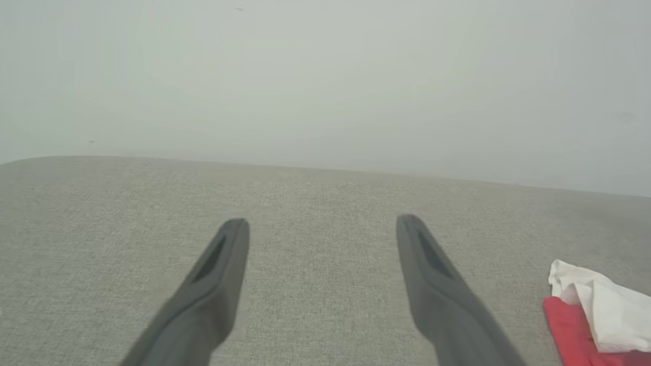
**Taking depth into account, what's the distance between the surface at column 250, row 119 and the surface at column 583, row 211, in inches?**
20 inches

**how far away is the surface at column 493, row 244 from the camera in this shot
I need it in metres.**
0.35 metres

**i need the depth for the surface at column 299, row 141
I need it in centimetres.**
66 centimetres

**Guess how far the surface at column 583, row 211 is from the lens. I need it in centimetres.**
43 centimetres

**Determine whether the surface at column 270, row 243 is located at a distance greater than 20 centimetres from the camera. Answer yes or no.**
yes

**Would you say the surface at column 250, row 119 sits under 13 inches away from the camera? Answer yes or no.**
no

